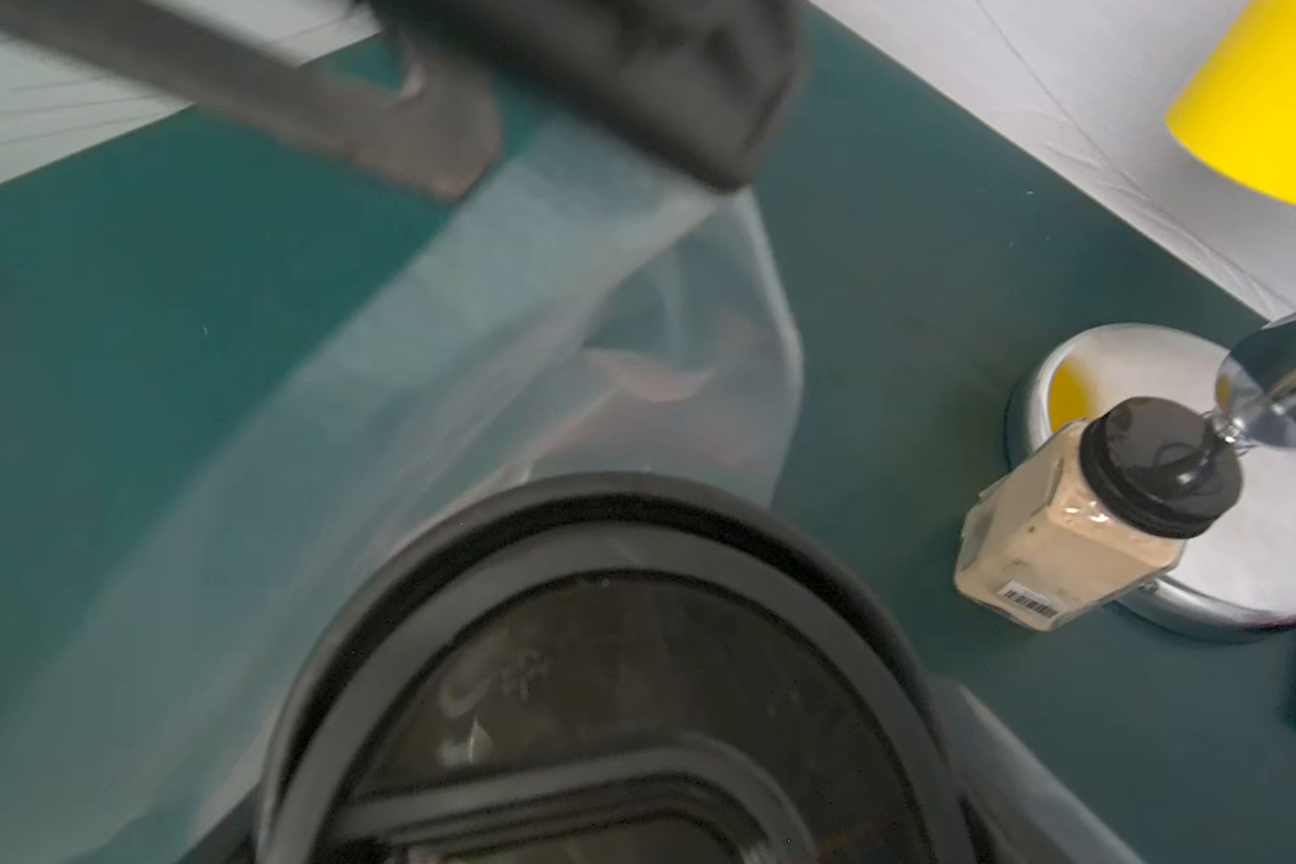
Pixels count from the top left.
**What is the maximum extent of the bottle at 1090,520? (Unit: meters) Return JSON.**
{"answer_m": 0.109}

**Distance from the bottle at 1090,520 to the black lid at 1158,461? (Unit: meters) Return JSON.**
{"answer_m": 0.028}

